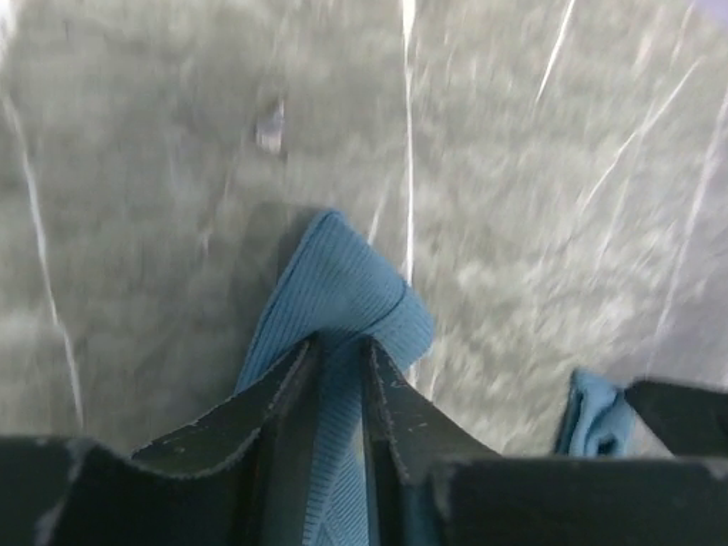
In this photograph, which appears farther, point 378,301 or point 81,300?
point 378,301

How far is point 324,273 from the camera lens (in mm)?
146

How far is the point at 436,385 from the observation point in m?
0.190

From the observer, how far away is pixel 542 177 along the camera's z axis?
0.208 m

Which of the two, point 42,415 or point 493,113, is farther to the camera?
point 493,113

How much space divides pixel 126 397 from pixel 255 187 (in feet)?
0.189

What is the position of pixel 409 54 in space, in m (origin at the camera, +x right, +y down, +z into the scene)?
(0.013, -0.063, 0.161)

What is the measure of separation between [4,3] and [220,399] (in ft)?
0.312

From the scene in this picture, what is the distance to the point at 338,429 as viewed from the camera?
6.19 inches

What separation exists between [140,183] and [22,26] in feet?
0.116

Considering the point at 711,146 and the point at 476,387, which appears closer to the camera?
the point at 476,387

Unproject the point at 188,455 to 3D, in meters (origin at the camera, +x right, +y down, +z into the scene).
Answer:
(-0.023, 0.023, 0.071)

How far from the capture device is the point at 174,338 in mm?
131

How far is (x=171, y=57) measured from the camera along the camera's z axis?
12.1 centimetres

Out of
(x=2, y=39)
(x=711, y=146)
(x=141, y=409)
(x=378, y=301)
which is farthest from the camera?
(x=711, y=146)

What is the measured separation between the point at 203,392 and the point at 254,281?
0.030m

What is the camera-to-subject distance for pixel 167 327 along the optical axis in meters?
0.129

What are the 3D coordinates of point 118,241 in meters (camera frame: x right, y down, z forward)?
(-0.053, -0.007, 0.120)

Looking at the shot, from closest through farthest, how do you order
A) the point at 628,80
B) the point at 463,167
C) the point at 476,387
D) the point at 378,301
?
1. the point at 378,301
2. the point at 463,167
3. the point at 476,387
4. the point at 628,80

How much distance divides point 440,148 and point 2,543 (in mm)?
160

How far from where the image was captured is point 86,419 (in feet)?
0.397

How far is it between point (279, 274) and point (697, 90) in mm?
242

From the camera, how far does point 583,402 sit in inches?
9.80
